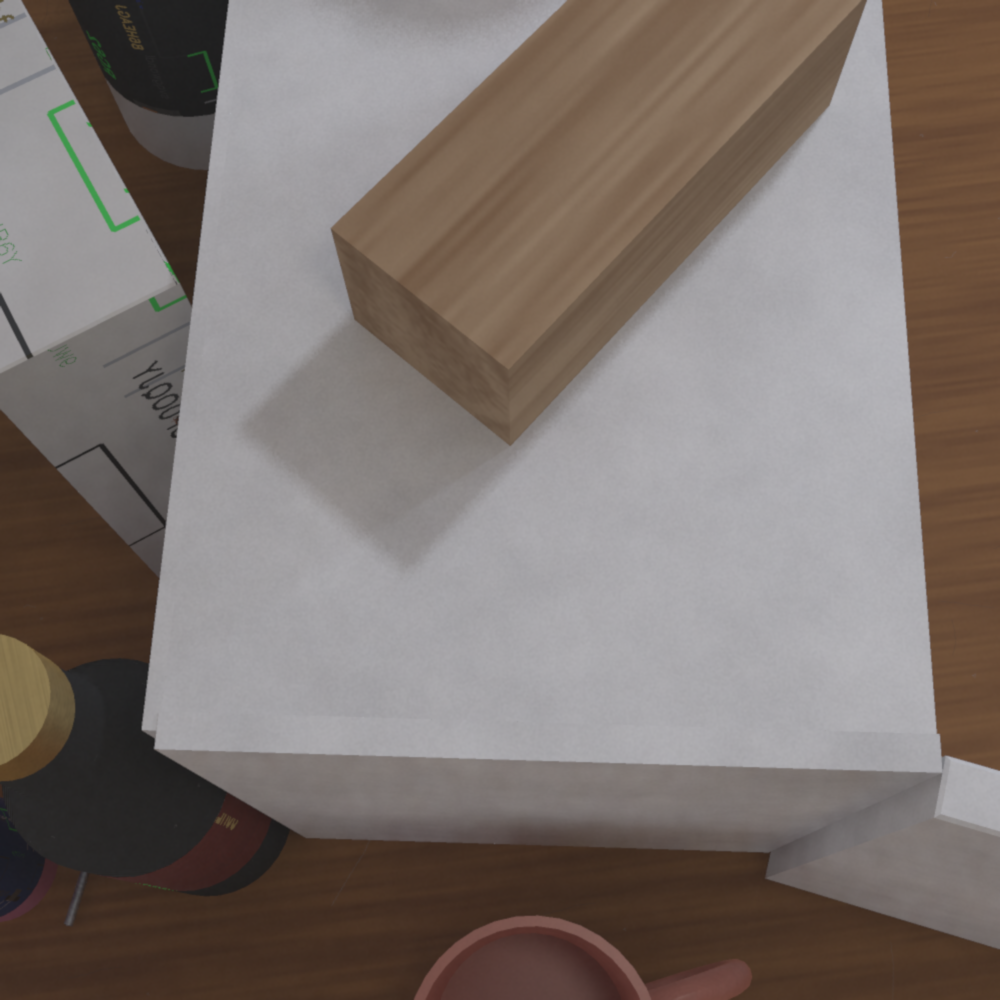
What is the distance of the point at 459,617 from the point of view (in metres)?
0.307

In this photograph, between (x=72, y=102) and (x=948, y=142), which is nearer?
(x=72, y=102)

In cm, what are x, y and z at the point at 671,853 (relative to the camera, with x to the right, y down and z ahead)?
(6.4, 13.2, 50.1)

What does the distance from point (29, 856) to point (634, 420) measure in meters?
0.289

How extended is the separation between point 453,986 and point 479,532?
0.239 meters

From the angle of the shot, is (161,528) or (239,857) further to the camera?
(161,528)

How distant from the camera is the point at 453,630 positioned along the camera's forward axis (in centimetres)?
30.6

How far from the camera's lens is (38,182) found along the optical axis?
1.211 ft

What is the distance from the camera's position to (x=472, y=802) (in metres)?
0.376

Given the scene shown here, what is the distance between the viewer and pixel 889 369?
12.81 inches

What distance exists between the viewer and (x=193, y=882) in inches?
17.24

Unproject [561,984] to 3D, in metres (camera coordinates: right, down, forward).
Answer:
(0.022, 0.175, 0.483)

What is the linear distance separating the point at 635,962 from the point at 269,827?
143mm

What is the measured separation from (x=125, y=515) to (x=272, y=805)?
4.81 inches

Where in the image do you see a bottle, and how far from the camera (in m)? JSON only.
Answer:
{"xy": [116, 783], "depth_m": 0.341}

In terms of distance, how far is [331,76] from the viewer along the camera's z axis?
35.6 centimetres

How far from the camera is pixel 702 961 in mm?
488

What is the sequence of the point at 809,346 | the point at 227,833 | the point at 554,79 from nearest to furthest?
the point at 554,79, the point at 809,346, the point at 227,833
